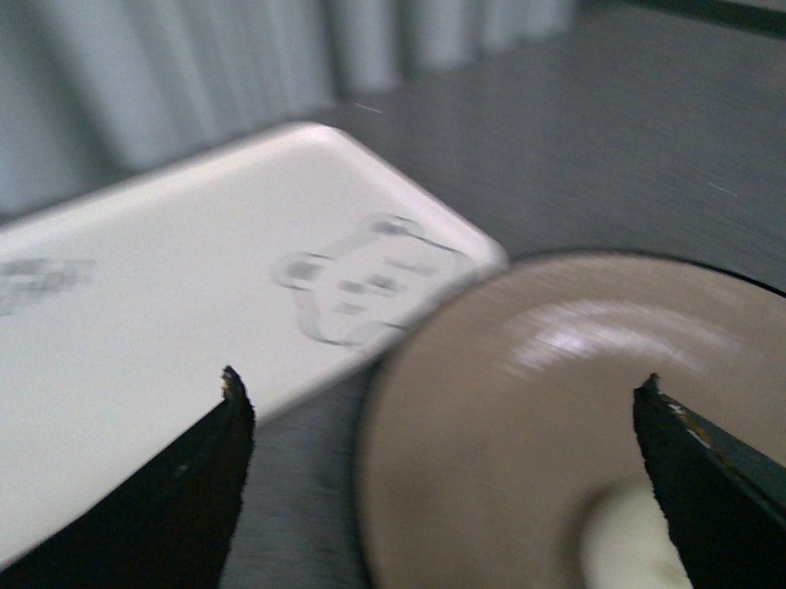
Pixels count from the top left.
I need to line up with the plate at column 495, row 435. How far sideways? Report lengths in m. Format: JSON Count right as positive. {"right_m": 0.036}
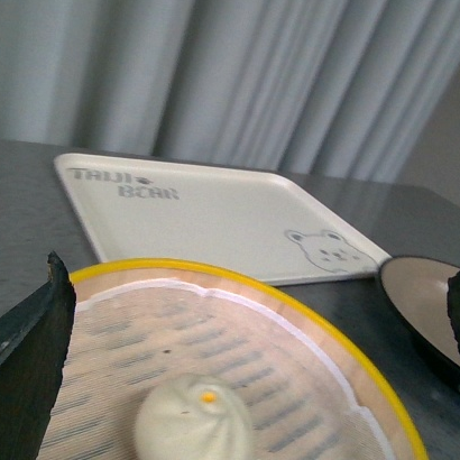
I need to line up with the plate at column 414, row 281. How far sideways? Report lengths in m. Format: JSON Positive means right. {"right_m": 0.206}
